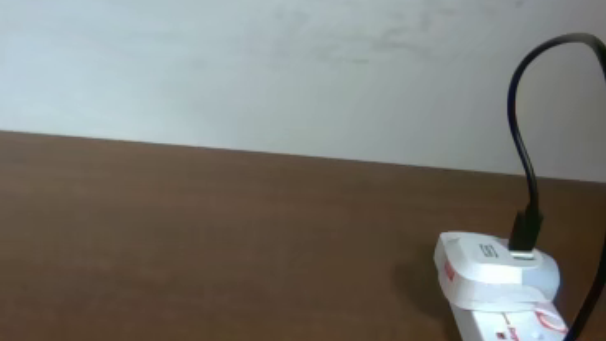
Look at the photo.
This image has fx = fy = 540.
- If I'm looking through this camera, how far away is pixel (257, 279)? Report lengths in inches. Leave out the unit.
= 16.0
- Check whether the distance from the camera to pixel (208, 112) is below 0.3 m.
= No.
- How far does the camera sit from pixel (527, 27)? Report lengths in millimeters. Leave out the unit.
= 592
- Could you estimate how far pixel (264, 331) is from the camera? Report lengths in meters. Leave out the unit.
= 0.353
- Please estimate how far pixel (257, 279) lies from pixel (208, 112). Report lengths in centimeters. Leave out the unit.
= 26.7
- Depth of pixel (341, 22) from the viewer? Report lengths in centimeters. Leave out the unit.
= 58.2
